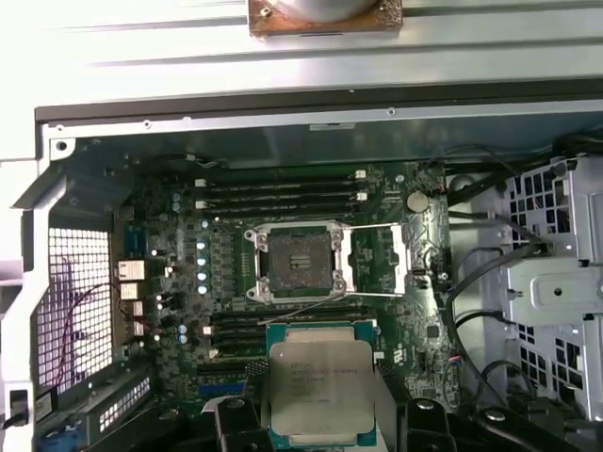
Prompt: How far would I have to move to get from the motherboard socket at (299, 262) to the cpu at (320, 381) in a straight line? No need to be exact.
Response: around 20 cm

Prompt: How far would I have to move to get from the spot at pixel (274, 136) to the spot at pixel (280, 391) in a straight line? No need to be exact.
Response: around 17 cm

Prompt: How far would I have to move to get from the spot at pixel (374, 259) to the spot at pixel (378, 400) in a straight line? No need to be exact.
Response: around 22 cm

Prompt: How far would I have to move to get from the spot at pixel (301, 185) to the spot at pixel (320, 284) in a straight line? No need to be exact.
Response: around 9 cm

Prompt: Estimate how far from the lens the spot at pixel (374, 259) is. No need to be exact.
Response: around 35 cm

